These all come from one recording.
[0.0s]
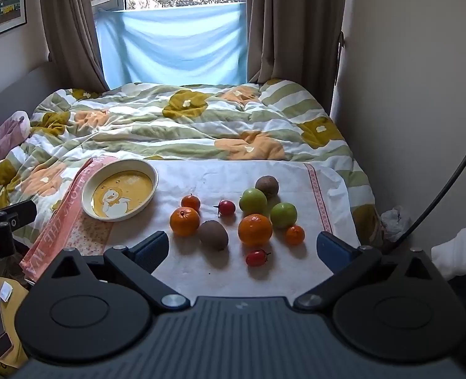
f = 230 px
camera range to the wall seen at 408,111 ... 70.5 centimetres
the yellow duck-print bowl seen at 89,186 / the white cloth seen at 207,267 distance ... 35.6 centimetres
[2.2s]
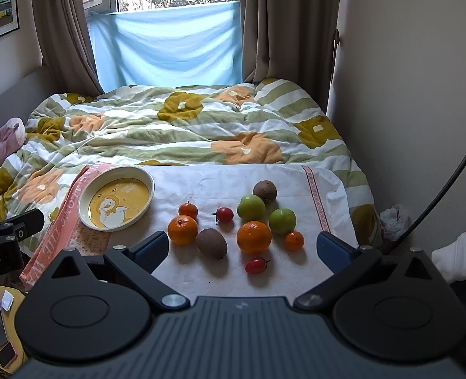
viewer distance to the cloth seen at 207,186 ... 54.5 centimetres
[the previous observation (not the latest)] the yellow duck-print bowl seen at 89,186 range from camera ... 49.6 centimetres
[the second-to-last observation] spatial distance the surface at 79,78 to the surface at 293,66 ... 157.6 centimetres
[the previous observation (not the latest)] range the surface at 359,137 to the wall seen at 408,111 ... 44.3 centimetres
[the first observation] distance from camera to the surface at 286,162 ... 59.7 centimetres
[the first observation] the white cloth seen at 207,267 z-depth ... 39.6 centimetres
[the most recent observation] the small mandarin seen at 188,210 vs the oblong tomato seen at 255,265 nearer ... The oblong tomato
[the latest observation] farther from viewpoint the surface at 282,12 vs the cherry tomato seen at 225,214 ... The surface at 282,12
